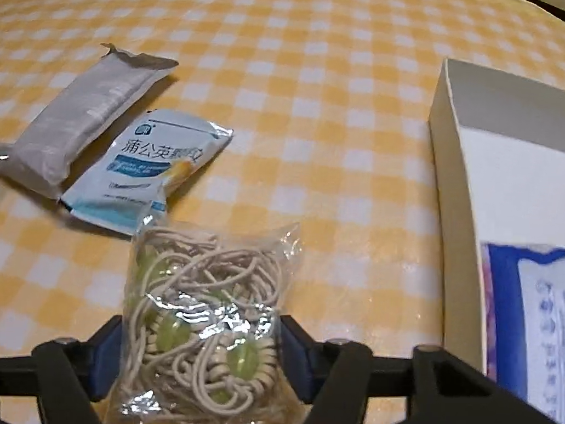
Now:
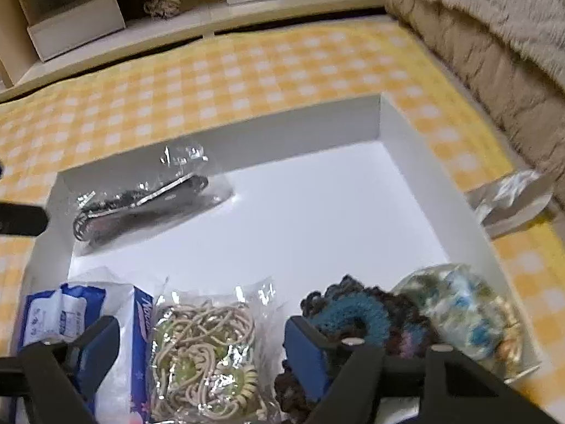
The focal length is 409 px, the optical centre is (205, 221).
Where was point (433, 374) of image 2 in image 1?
on the gripper
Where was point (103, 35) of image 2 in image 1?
out of view
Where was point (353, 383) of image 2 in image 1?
on the gripper
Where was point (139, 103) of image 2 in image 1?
[460, 25]
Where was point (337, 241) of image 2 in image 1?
out of view
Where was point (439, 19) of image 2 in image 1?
out of view
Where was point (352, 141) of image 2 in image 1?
out of view
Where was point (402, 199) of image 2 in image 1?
out of view
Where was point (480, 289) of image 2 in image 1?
out of view
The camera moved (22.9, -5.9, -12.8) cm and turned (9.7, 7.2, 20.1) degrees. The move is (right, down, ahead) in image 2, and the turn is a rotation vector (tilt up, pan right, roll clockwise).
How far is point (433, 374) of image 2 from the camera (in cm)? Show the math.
Same point in image 1: it moves with the camera, so can't triangulate
Estimated depth ≈ 7.2 cm
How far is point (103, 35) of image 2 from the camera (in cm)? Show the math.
Same point in image 1: out of view, so can't triangulate
Estimated depth ≈ 68.5 cm
